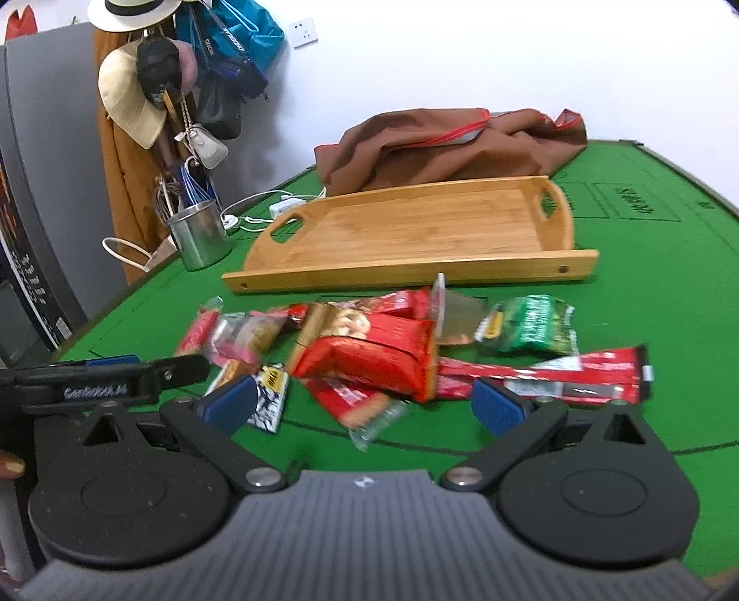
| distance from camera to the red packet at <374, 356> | 193 millimeters |
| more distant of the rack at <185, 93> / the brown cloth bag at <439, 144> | The rack |
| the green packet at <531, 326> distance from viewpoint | 202 millimeters |
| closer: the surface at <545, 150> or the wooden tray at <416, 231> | The wooden tray at <416, 231> |
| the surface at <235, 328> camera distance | 274 millimeters |
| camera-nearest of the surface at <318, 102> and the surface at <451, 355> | The surface at <451, 355> |
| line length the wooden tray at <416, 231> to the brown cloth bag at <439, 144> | 184 millimeters |
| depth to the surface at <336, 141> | 1020 millimeters |
